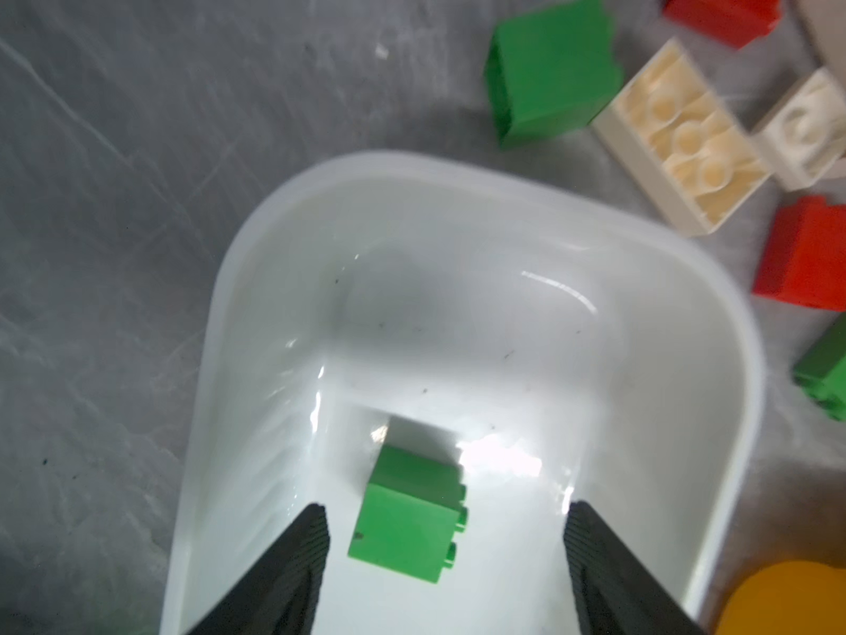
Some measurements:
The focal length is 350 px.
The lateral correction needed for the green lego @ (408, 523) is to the left.
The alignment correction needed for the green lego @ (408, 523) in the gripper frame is 1.6 cm to the left and 3.7 cm down.
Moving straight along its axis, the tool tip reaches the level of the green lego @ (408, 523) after 2.7 cm.
